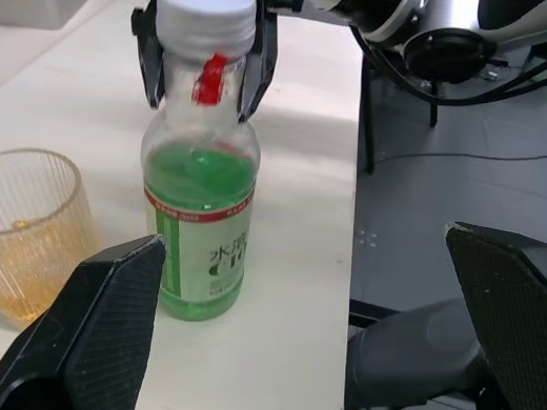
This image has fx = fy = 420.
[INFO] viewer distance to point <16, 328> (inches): 10
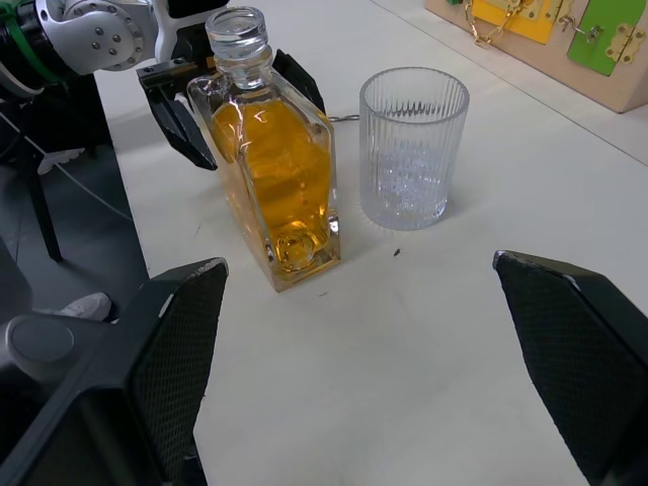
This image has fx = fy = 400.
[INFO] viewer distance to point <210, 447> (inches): 8
